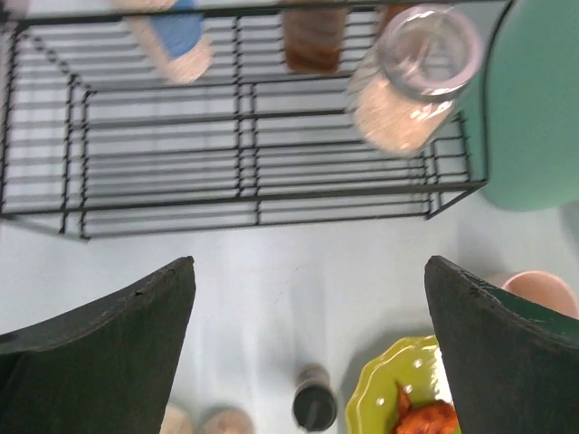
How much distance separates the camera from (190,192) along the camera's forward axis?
49.6 cm

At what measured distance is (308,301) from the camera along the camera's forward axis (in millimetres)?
468

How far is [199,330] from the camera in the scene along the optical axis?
0.467 metres

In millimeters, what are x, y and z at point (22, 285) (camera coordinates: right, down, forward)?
(-321, 82, 485)

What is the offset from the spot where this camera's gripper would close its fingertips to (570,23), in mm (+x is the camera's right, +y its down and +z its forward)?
(193, -158, 114)

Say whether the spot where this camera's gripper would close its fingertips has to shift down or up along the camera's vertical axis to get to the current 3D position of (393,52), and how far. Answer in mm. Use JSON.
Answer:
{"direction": "up", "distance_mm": 132}

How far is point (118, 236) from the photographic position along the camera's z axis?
1.611ft

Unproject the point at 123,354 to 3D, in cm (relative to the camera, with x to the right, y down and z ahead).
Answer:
(-4.0, 3.4, 9.7)

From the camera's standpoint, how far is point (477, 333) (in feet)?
0.326

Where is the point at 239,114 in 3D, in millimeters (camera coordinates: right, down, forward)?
(-64, -133, 511)

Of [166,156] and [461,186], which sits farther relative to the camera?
[166,156]

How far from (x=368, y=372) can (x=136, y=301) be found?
386 millimetres

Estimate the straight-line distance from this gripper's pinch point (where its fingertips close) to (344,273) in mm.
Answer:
333

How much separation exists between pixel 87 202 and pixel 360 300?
359 millimetres

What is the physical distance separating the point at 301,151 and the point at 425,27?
25.5cm

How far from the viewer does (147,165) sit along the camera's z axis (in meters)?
0.505

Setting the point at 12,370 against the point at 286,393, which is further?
the point at 286,393

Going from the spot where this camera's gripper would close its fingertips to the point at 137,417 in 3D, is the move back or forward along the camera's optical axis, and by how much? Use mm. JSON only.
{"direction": "back", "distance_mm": 45}

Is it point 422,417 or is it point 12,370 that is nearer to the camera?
point 12,370

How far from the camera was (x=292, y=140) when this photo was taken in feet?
1.653

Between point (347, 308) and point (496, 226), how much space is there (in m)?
0.215

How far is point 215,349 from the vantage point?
463 mm

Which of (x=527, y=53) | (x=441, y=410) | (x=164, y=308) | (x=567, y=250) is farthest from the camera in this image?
(x=567, y=250)

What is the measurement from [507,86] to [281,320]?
0.346 m

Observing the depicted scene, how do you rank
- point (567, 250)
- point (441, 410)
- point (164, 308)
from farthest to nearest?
point (567, 250), point (441, 410), point (164, 308)

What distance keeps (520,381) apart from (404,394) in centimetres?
39.9

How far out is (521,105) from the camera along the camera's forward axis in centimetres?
33.7
